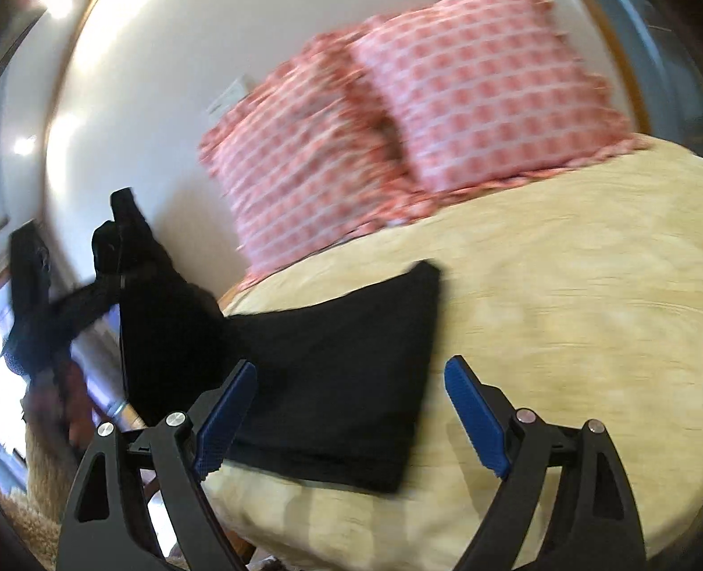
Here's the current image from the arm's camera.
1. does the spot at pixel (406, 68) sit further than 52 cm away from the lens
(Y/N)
N
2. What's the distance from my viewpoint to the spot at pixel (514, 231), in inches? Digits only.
9.6
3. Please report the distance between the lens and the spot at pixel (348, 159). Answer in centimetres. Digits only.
47.8
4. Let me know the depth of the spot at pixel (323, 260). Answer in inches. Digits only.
19.5
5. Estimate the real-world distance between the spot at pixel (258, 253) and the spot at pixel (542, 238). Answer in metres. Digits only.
0.584
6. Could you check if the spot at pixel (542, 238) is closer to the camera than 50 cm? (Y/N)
Y
